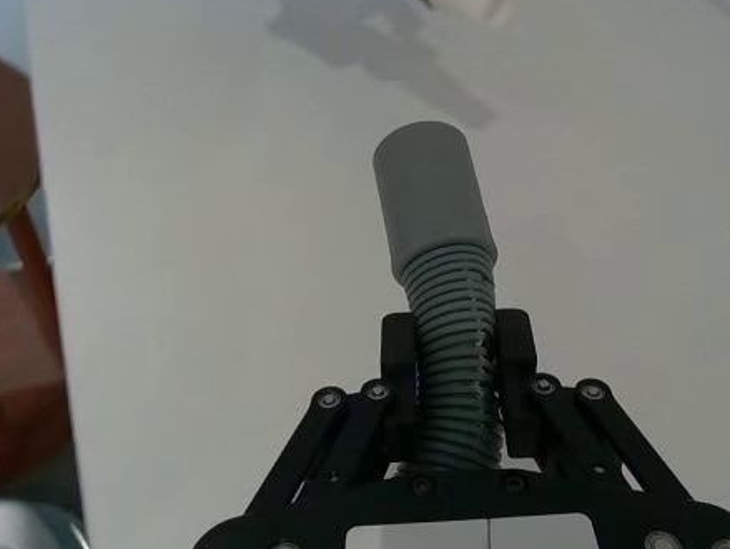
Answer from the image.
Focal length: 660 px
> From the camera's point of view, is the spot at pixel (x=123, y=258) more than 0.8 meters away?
no
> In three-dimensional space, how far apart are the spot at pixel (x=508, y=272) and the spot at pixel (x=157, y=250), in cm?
They're about 20 centimeters apart.
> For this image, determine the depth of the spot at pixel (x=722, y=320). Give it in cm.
It's 33 centimeters away.
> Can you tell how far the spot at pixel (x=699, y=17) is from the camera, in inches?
Somewhere near 20 inches.
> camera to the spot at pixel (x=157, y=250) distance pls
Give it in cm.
Somewhere near 39 centimeters.
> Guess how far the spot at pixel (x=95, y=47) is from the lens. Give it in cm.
Depth: 53 centimeters.
